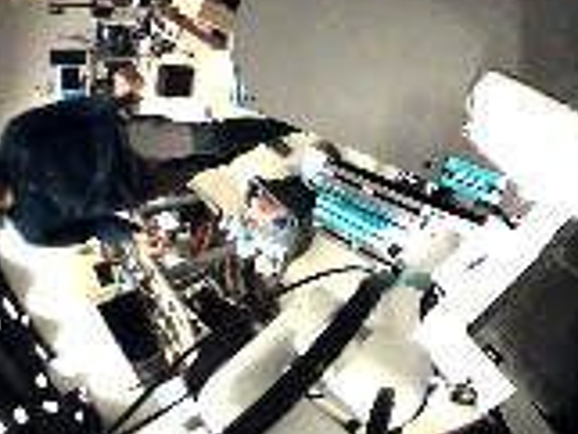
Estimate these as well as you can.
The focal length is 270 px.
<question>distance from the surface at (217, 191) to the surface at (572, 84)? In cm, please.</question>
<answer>262.2 cm</answer>
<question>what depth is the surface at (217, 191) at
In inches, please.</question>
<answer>102.7 in</answer>
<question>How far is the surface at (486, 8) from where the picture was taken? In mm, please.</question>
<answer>216 mm</answer>
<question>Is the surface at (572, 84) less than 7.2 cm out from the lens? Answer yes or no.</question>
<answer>no</answer>
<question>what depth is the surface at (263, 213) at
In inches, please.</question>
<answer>59.3 in</answer>
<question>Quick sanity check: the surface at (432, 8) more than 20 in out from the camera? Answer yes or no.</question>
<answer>no</answer>
